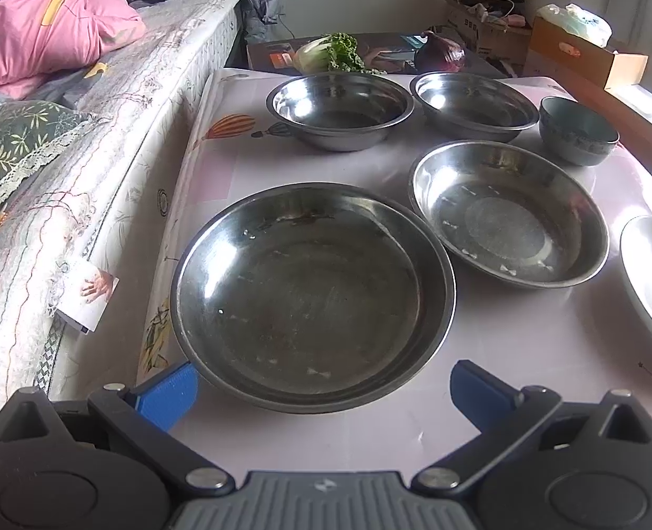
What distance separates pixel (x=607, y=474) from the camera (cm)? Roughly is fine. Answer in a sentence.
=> In camera coordinates, pixel (x=607, y=474) has a depth of 5 centimeters.
